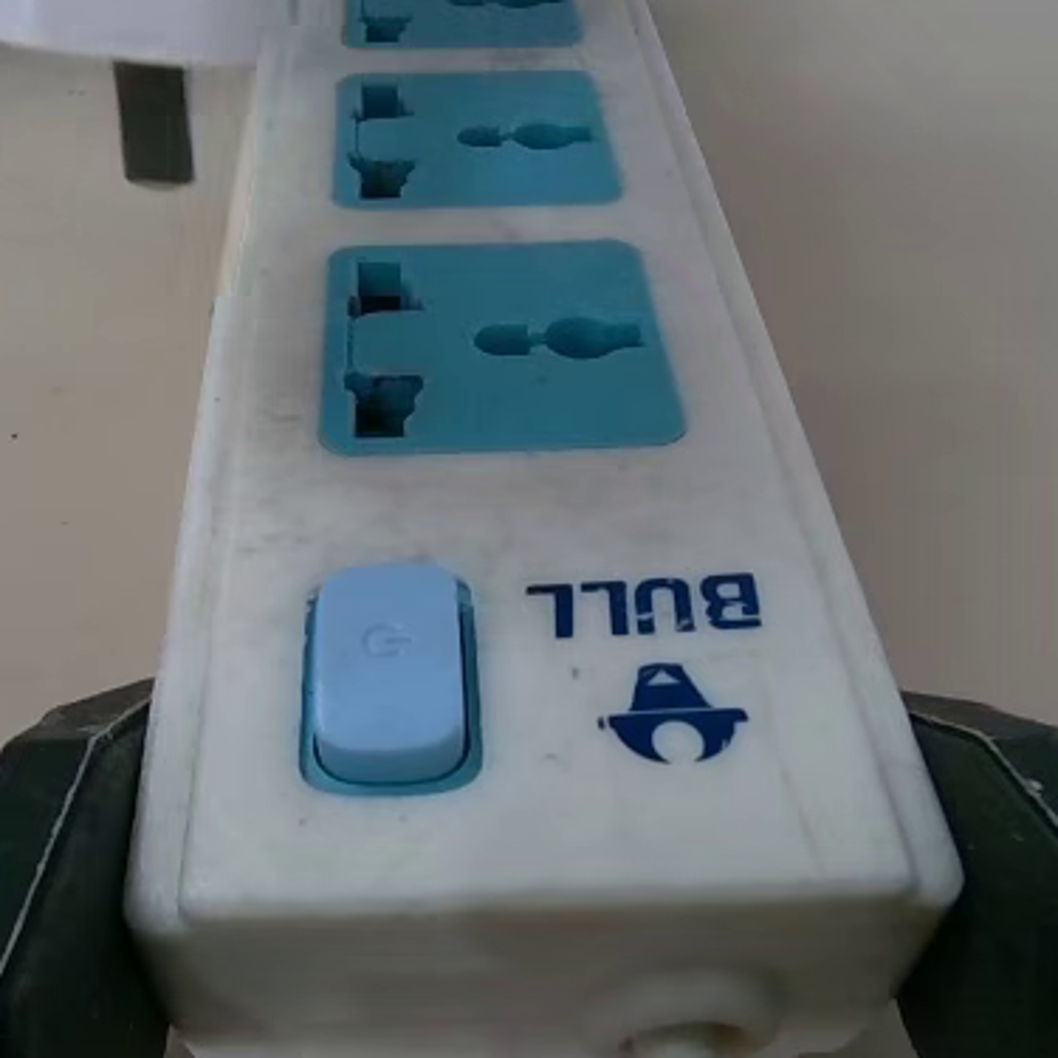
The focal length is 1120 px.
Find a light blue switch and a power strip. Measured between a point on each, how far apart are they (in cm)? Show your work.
Light blue switch: at (385, 695), depth: about 7.4 cm
Power strip: at (534, 774), depth: about 7.3 cm
Offset across the image: about 1.1 cm
Depth offset = 7.4 - 7.3 = 0.1 cm
Total distance = sqrt(offset across the image^2 + depth offset^2) = sqrt(1.1^2 + 0.1^2) = 1.1 cm
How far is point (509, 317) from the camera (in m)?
0.104
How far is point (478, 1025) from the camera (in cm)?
7.7
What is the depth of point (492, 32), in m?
0.141
